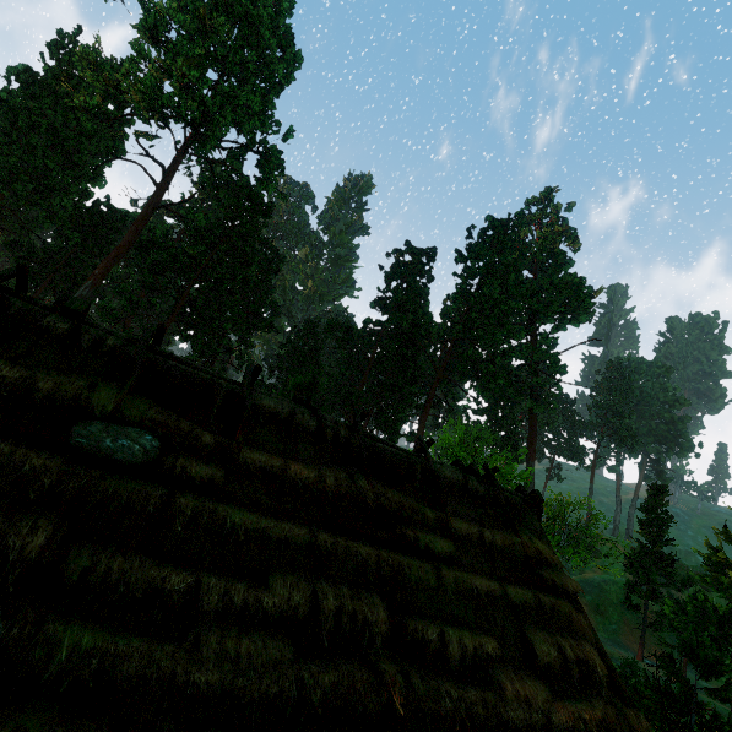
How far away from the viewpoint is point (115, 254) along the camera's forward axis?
34589 millimetres

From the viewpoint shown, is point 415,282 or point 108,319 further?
point 415,282

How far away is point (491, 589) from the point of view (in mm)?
6391

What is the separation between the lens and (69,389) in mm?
4850

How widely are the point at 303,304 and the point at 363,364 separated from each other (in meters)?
31.7

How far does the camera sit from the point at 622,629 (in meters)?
40.7

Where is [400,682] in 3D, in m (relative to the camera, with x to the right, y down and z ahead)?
(0.38, 3.52, 4.38)

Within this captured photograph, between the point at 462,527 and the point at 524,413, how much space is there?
6612cm

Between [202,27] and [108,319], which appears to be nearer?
[108,319]

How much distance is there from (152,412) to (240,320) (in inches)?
1345

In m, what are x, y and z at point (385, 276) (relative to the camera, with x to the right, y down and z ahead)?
(2.35, -11.05, 48.39)

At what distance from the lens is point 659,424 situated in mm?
74970

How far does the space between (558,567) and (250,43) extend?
47841 mm

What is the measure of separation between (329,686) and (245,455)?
9.54ft

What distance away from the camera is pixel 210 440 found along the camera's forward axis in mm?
5480

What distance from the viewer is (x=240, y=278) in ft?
123

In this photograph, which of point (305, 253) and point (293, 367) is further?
point (305, 253)

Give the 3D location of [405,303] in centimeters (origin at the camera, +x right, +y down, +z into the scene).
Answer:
(446, -723, 4533)

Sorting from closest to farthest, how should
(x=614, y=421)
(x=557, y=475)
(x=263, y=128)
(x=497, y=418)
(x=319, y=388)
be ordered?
(x=319, y=388) → (x=263, y=128) → (x=497, y=418) → (x=614, y=421) → (x=557, y=475)

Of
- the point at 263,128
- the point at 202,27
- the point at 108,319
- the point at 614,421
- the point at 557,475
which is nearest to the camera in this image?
the point at 108,319

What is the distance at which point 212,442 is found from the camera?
549 cm

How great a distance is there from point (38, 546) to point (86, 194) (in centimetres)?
4969

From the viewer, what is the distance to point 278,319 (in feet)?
235
